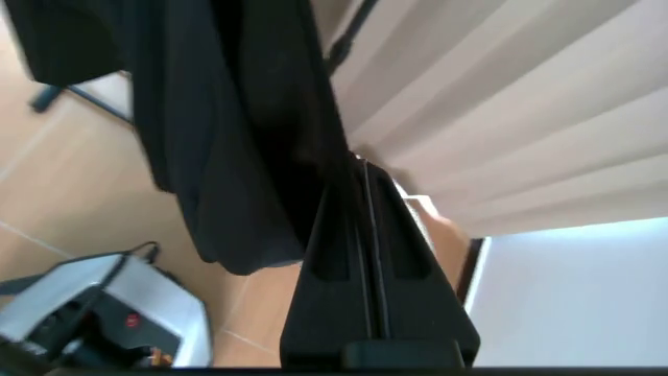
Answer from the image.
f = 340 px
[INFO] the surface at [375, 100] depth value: 40.4 inches
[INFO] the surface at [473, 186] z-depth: 46.5 inches
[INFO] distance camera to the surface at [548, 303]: 41.8 inches
